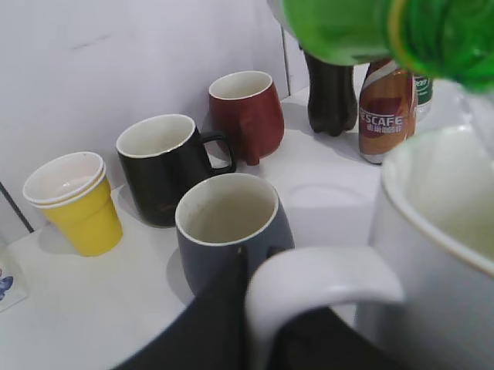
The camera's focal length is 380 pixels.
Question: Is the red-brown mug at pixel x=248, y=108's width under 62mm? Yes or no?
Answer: No.

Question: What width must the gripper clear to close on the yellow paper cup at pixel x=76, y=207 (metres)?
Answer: 0.064

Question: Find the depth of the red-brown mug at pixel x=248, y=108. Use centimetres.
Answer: 43.1

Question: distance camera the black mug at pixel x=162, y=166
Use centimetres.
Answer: 36.1

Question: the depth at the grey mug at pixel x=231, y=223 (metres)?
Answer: 0.324

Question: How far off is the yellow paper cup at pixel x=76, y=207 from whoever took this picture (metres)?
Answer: 0.338

